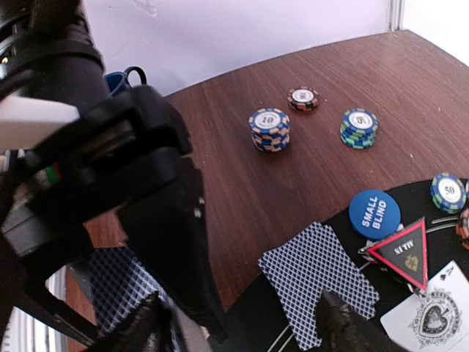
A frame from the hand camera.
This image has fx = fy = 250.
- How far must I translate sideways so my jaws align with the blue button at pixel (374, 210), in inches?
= right: 4.6
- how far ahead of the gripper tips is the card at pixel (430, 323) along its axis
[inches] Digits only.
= 0.3
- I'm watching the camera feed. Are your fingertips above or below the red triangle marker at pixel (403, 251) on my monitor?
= below
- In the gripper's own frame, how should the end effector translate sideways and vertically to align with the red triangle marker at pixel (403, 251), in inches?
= right: 5.0, down: 1.3
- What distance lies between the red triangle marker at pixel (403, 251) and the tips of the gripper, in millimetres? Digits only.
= 145
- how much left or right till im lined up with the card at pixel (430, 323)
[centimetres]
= right: 14.5
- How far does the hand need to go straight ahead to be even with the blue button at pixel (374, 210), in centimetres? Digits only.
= 10.2
